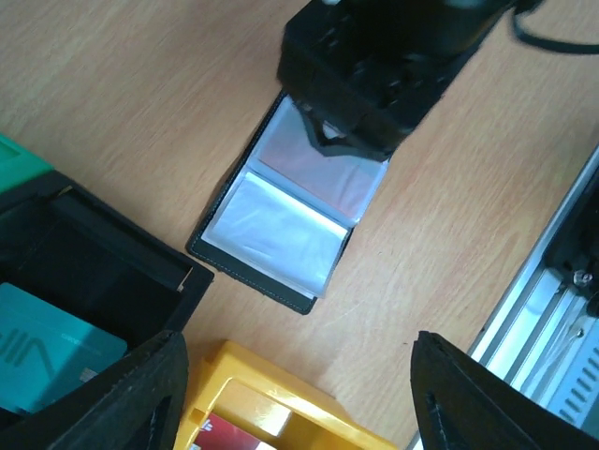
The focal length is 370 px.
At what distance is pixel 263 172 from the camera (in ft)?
0.89

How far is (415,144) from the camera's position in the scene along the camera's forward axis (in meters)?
0.31

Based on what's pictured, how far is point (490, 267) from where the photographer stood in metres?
0.32

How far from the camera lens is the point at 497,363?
0.32 metres

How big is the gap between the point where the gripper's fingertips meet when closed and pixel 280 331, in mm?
191

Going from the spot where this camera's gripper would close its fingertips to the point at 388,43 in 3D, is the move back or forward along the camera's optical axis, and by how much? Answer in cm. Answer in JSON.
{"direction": "forward", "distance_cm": 4.4}

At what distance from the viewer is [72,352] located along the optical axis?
0.23 metres

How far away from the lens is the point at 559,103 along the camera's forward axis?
0.35 m

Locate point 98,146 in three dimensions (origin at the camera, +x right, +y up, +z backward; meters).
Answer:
(-0.140, 0.054, -0.258)

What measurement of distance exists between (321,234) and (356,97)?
0.15 meters

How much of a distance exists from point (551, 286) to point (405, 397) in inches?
6.71

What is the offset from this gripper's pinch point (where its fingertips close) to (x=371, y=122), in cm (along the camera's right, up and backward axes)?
(3.0, 7.4, -5.3)

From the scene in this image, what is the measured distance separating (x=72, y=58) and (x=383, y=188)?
0.25 m

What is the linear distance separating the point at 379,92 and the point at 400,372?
239 mm

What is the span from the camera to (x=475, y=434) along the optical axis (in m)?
0.06

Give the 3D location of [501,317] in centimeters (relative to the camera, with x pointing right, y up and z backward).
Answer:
(18.0, -8.3, -32.0)

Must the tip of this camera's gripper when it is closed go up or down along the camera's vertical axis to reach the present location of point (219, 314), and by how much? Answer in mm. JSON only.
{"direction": "down", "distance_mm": 34}

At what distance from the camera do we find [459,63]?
15.1cm

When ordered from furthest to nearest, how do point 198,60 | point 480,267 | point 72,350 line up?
point 480,267 > point 198,60 > point 72,350

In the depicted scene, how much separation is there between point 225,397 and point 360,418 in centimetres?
11.0

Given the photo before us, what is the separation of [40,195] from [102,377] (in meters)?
0.18

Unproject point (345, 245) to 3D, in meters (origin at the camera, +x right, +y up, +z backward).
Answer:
(0.038, -0.018, -0.285)

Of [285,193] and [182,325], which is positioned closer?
[182,325]

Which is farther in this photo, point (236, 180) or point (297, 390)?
point (236, 180)

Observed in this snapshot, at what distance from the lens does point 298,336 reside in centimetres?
28.2

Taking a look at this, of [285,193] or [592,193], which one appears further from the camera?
[592,193]

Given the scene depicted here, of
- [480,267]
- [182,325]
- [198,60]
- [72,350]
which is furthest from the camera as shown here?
[480,267]
